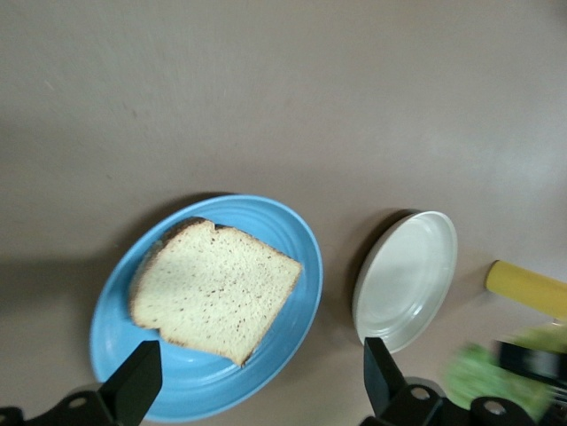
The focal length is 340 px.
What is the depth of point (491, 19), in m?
0.43
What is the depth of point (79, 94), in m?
0.21
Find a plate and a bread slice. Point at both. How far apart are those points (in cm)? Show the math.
Plate: pixel (204, 383), depth ≈ 30.7 cm
Bread slice: pixel (211, 286), depth ≈ 27.5 cm
Offset in the image plane ≈ 9.5 cm
Depth offset = 30.7 − 27.5 = 3.2 cm
Total distance = √(offset in the image plane² + depth offset²) = √(9.5² + 3.2²) = 10.0 cm
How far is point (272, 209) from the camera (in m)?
0.29
